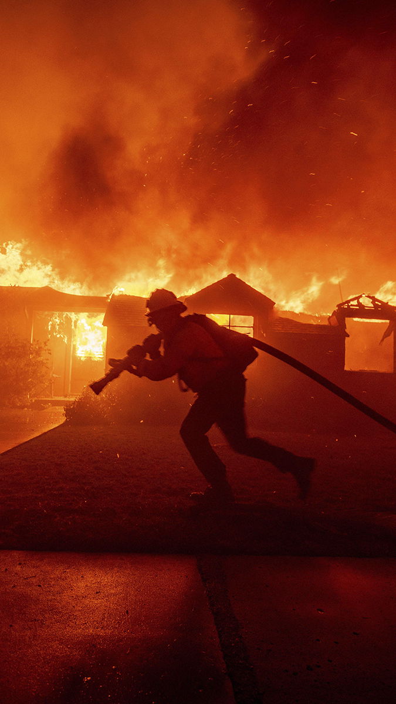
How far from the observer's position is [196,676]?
5.32 ft

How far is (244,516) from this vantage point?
3.54m

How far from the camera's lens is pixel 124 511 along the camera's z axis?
12.2 feet

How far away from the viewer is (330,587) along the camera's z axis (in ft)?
7.77

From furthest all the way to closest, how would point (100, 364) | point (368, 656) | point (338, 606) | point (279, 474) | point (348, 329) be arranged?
point (348, 329), point (100, 364), point (279, 474), point (338, 606), point (368, 656)

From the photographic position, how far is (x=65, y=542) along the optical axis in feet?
9.75

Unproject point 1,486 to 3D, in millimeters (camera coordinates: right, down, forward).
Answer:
(-1851, 1262, 4461)

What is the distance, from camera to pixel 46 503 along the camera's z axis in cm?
388

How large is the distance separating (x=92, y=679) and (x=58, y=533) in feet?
5.33

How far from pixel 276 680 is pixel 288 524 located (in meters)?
1.81

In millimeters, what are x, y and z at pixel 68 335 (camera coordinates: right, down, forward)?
(-6002, -750, 22031)

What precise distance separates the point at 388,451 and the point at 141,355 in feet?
21.1

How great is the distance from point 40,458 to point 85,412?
18.1 feet

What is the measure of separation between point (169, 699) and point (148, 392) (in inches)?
466

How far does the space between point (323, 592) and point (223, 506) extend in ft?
5.08

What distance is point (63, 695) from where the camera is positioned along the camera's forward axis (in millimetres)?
1518

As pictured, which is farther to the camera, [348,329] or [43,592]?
[348,329]

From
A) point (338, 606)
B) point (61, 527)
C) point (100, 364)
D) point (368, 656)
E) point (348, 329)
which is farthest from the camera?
point (348, 329)

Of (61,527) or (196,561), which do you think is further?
(61,527)

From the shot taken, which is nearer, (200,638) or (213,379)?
(200,638)

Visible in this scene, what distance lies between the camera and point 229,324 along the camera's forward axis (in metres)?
16.1

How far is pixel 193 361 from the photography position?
3.70 metres

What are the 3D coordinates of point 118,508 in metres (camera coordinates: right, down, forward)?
(-0.64, 1.26, 3.81)
